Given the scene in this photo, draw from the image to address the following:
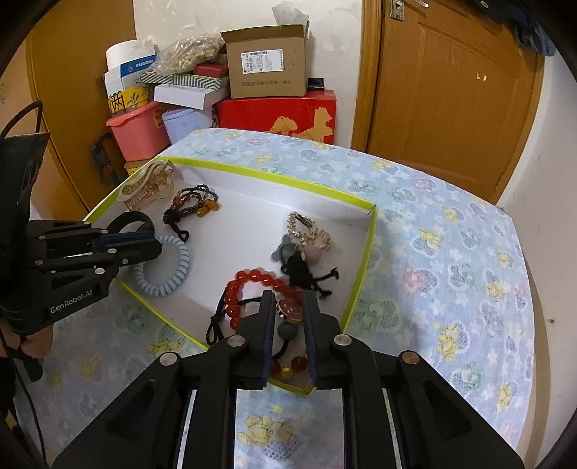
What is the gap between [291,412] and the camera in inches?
4.14

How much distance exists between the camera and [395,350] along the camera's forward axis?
12.6 centimetres

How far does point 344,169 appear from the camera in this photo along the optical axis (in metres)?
0.261

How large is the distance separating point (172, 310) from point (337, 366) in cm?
13.2

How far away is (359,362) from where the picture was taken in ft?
0.208

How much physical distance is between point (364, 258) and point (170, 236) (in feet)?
0.559

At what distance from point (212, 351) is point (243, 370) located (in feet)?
0.042

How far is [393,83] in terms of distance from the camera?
0.566 meters

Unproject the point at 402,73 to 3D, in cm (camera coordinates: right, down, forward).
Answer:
(39.9, -58.6, 52.4)

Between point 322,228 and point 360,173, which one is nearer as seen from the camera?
point 322,228

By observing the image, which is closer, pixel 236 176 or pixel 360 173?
pixel 236 176

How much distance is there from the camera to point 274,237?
0.190m

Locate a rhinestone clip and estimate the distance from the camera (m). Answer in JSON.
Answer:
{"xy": [310, 231], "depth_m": 0.186}

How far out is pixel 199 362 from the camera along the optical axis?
0.067 meters

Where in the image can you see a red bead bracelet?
[252, 276]

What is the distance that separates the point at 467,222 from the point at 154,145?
2.980 ft

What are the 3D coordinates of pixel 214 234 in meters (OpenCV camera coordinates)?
(-0.066, -0.007, 0.195)

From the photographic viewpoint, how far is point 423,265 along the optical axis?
16.8 cm

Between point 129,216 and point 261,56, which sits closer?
point 129,216
